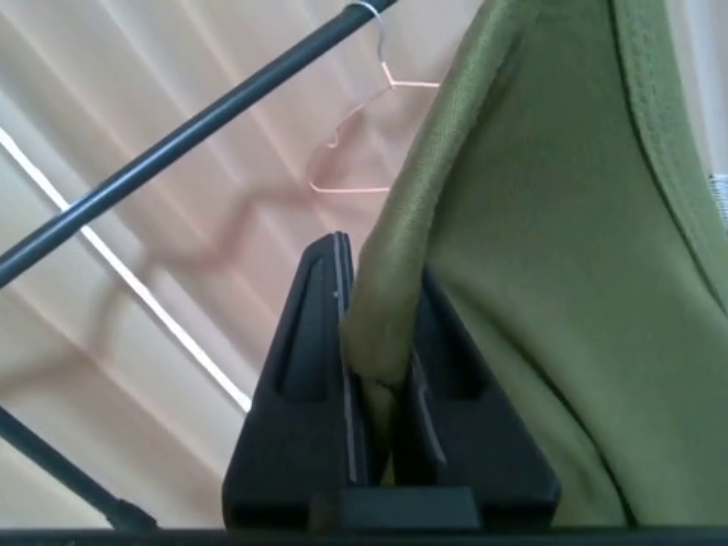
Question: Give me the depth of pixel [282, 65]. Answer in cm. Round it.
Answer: Its depth is about 44 cm.

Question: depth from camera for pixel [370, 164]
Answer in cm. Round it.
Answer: Roughly 73 cm from the viewpoint.

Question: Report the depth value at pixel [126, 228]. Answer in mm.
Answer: Its depth is about 547 mm.

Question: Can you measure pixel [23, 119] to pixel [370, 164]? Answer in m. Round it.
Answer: Straight line: 0.43 m.

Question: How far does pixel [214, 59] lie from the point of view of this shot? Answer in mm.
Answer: Maybe 582 mm.

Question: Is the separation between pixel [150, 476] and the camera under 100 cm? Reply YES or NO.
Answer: YES.

